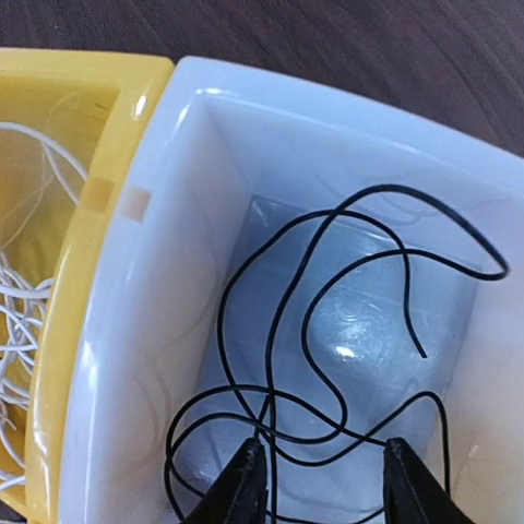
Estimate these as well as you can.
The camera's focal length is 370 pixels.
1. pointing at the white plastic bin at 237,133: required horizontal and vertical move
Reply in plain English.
21 mm to the left and 81 mm up should do it.
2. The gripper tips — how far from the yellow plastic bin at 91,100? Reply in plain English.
About 113 mm.
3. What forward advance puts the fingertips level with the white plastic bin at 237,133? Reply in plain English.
Estimated 26 mm.
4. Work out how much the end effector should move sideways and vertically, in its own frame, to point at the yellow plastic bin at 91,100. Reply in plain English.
The sideways and vertical offset from the gripper's axis to the yellow plastic bin at 91,100 is 60 mm to the left and 93 mm up.
